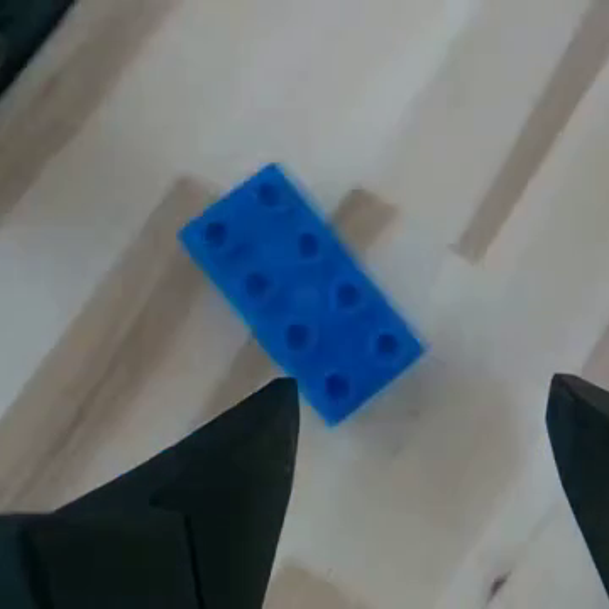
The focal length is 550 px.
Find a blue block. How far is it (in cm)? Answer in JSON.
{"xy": [301, 291], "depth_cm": 13.2}
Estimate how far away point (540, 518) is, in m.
0.15
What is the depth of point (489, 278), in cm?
15.9
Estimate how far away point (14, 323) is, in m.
0.15
